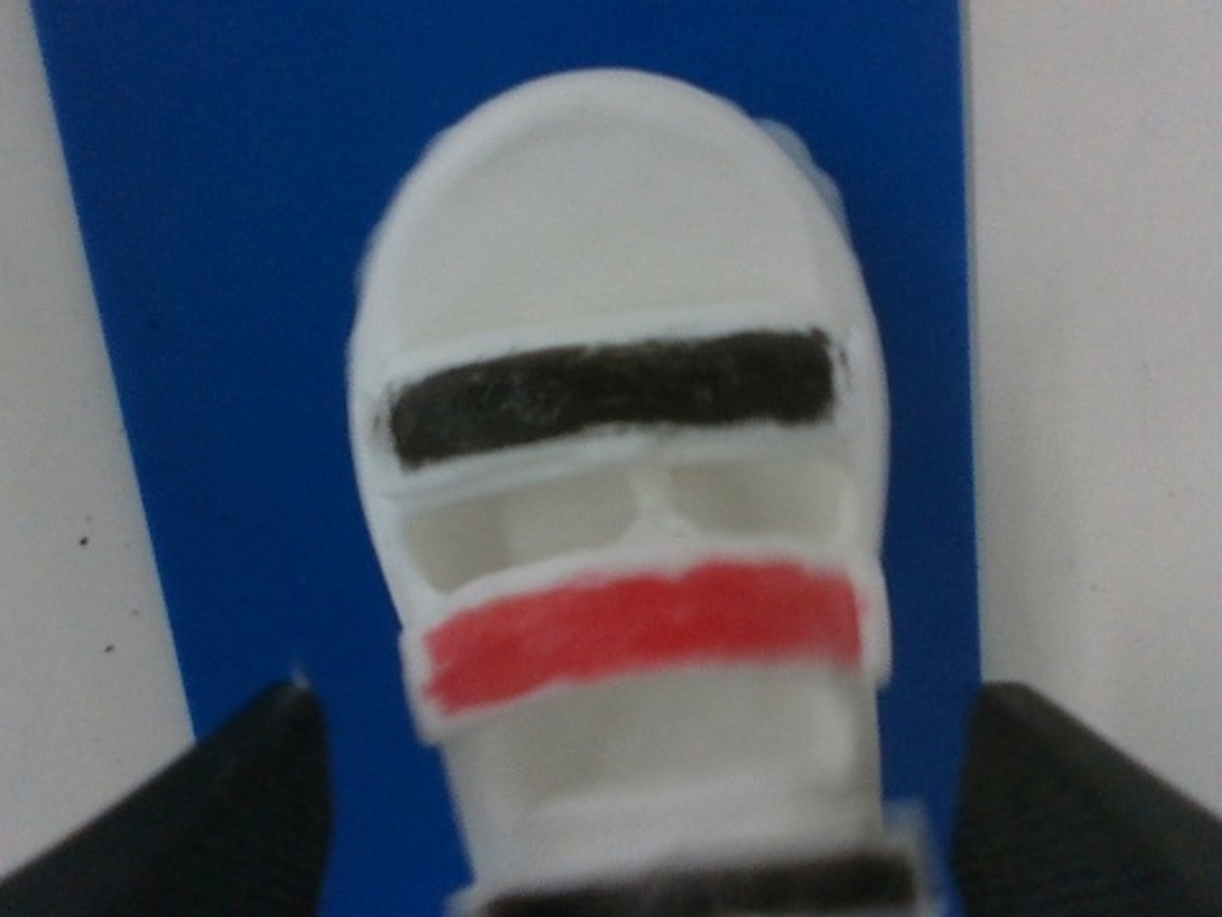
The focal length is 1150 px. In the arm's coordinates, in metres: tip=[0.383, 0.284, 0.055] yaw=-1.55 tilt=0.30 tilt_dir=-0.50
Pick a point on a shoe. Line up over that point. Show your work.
Shoe: at (627, 551)
Where the gripper would land: (642, 775)
Gap right in the picture ≈ -0.006 m
Gap up in the picture ≈ 0.027 m
Picture right, in the arm's axes = (cos(yaw), sin(yaw)) = (cos(-1.55), sin(-1.55)) = (0.021, -1.000)
Picture up, in the arm's axes = (-sin(yaw), cos(yaw)) = (1.000, 0.021)
Move = gap right × picture right + gap up × picture up = -0.006 × (0.021, -1.000) + 0.027 × (1.000, 0.021) = (0.027, 0.007) m
Goal = tip + move = (0.383, 0.284) + (0.027, 0.007) = (0.410, 0.291) m
Distance to move = √(0.027² + 0.007²) = 0.028 m
Lined up before the move (within 0.02 m)? 0.028 ≥ 0.02, so no
